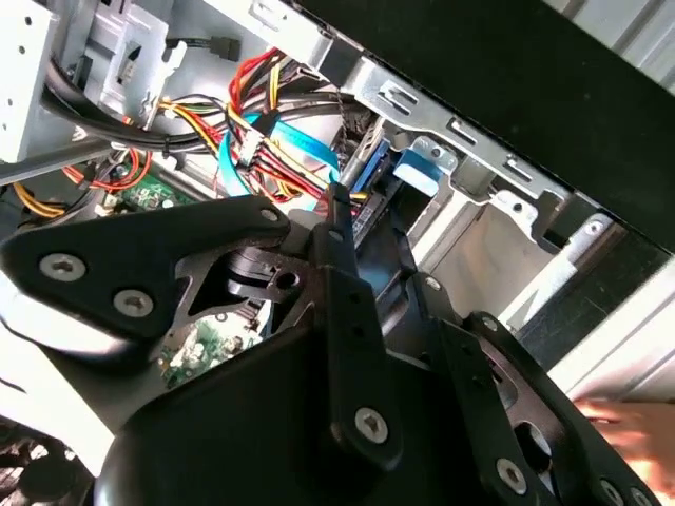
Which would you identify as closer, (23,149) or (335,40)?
(335,40)

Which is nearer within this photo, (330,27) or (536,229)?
(330,27)

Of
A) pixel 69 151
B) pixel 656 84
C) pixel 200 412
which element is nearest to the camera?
pixel 200 412

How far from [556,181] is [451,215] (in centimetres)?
3.7

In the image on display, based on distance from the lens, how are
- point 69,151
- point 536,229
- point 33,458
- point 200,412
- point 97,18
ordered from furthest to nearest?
point 33,458
point 97,18
point 69,151
point 536,229
point 200,412

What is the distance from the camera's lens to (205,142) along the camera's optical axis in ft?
0.859

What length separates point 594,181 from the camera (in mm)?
128

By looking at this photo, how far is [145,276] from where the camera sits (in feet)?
0.243

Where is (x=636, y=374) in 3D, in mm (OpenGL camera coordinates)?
(255, -105, -350)

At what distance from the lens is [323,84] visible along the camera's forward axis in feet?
0.733

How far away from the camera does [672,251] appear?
0.133 meters

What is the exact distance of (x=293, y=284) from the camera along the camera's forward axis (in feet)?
0.372

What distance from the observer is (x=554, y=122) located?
123mm

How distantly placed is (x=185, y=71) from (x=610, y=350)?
0.399m

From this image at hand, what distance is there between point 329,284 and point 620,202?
0.101 metres

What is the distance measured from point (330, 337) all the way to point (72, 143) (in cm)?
24.9

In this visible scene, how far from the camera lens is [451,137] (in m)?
0.134

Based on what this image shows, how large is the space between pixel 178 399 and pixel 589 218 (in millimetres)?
137

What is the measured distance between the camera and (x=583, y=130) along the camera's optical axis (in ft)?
0.405

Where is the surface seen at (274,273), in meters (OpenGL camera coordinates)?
(-0.016, -0.006, -0.109)

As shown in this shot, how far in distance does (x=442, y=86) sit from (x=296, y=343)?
0.087 m

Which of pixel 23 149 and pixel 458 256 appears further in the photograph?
pixel 458 256

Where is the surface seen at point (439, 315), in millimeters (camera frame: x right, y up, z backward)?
(28, -17, -112)
